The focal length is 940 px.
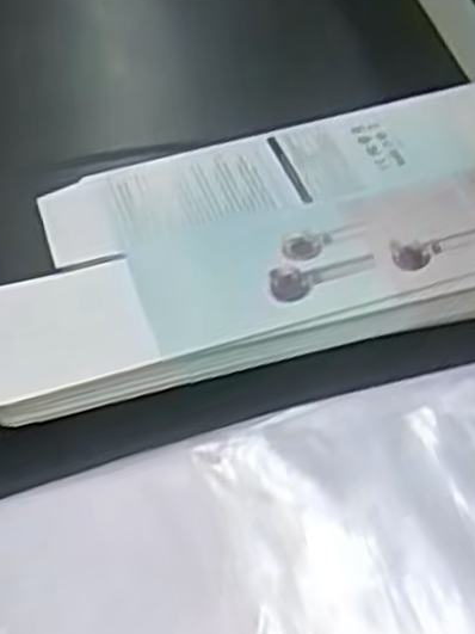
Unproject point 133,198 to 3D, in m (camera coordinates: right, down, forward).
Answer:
(-0.046, -0.052, 0.411)

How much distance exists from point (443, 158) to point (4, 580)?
0.809 ft

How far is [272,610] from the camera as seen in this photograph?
25.8cm

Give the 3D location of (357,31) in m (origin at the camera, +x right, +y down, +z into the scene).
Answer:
(0.094, -0.222, 0.718)

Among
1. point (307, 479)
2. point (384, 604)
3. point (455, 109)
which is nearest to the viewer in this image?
point (384, 604)

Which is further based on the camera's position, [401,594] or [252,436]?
[252,436]

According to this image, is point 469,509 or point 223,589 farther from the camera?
point 469,509

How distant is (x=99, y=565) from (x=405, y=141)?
0.748 ft

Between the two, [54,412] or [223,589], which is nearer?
[223,589]

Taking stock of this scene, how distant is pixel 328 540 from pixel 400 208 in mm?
155

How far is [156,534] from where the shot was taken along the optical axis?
0.29 m

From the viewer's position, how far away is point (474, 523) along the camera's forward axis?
0.972 feet

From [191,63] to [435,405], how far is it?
0.45 metres

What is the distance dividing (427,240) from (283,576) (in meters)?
0.16

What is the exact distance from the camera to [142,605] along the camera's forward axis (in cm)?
27.3

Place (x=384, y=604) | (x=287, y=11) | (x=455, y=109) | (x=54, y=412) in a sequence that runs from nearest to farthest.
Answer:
(x=384, y=604)
(x=54, y=412)
(x=455, y=109)
(x=287, y=11)

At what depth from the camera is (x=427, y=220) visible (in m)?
0.38

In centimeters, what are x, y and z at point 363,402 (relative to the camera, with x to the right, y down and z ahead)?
(4.4, 3.0, 32.7)

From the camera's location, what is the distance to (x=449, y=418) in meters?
0.33

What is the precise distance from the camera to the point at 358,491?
0.30 metres

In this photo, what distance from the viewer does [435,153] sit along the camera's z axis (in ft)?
1.33

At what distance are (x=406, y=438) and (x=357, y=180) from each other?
12.6 cm

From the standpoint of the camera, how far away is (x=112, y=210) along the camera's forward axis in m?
0.41
